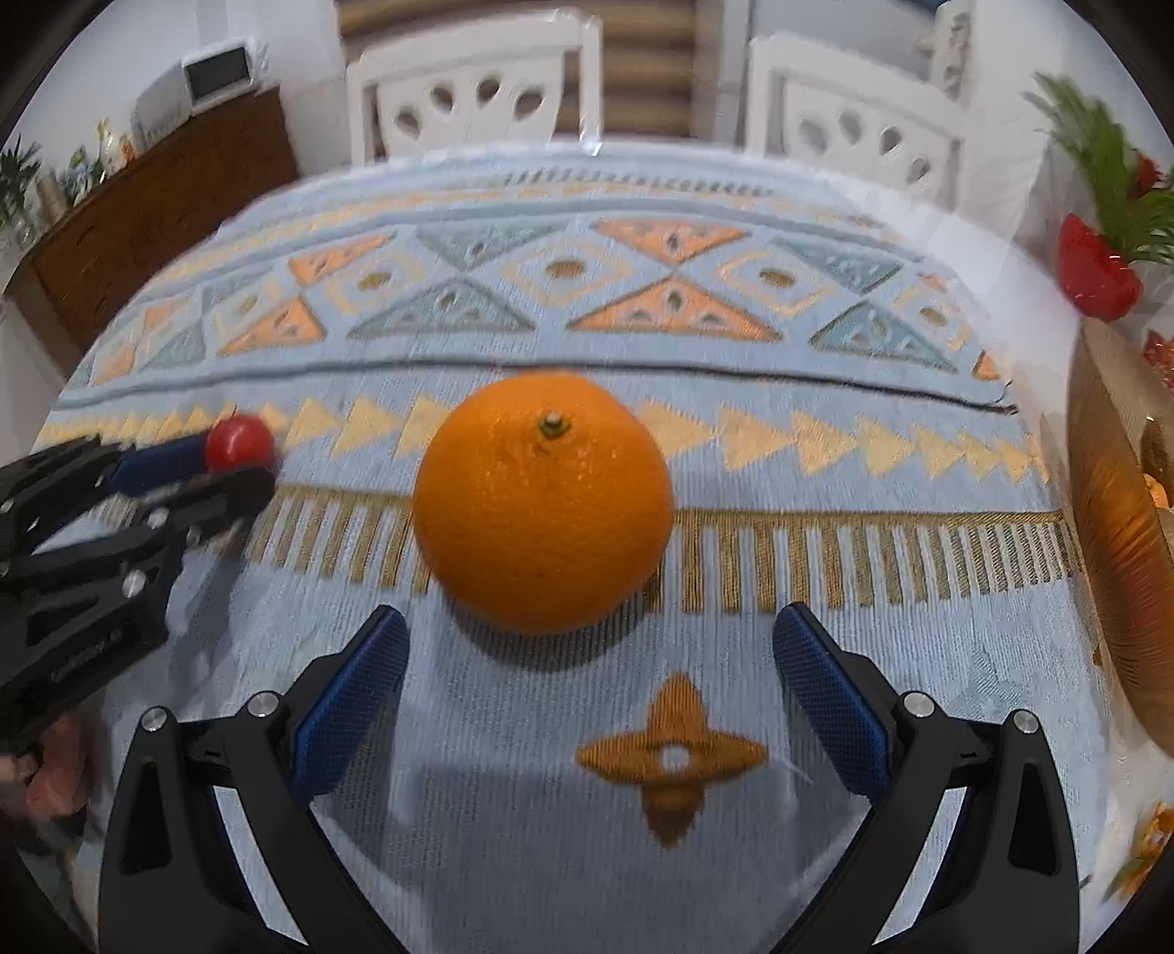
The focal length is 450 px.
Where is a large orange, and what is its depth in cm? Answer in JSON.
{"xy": [544, 492], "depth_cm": 7.7}
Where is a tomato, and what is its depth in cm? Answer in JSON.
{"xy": [238, 442], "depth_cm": 12.1}
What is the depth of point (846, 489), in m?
0.129
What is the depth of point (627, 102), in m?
1.160
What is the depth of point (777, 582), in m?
0.115
